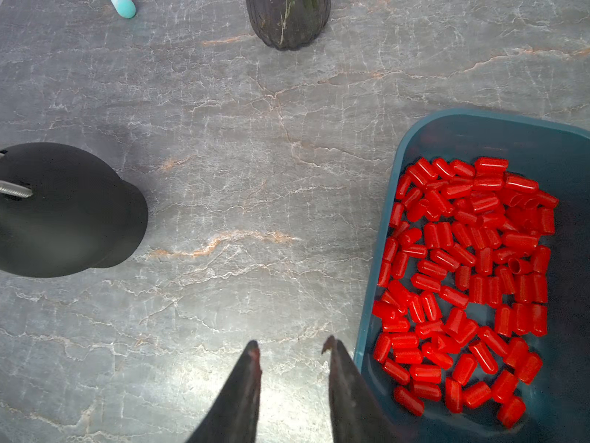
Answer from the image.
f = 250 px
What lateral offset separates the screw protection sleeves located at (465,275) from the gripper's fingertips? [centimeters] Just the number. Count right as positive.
+15
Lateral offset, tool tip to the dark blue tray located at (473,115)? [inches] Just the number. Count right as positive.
+6
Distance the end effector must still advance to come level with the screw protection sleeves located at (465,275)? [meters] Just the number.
0.11
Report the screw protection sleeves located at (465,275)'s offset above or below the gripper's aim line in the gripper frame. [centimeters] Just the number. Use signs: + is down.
+6
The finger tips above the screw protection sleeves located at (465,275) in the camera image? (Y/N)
N
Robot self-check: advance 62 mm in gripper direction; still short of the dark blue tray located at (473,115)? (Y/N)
Y
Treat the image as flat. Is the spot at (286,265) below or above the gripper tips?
above
